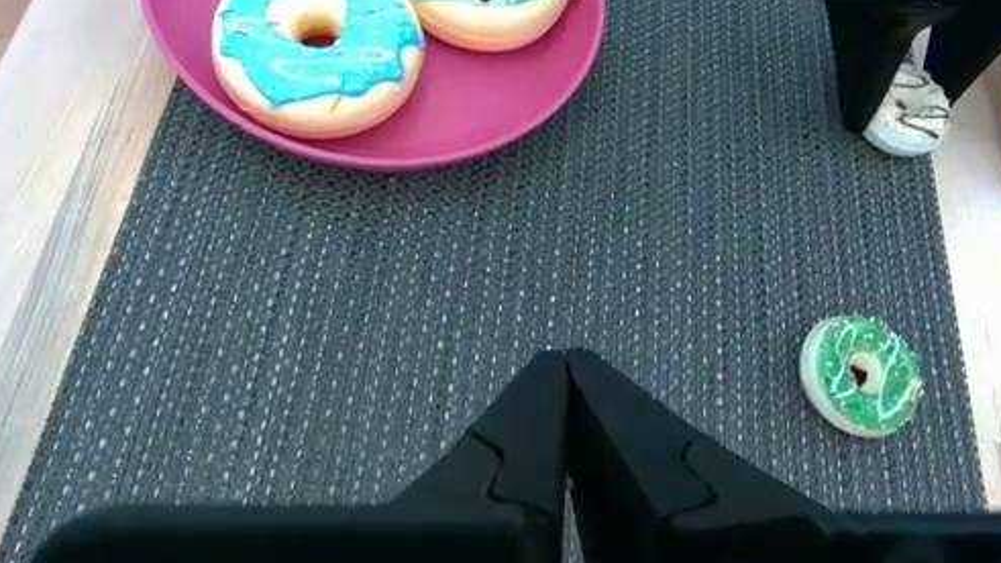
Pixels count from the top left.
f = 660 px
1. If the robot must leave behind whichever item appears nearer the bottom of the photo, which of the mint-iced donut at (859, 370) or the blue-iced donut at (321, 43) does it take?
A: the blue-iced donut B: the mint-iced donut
A
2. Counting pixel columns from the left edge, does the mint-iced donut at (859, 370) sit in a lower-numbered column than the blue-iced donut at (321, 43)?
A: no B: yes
A
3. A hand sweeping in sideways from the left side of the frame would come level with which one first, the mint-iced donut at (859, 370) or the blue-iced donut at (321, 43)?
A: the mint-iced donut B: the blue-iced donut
B
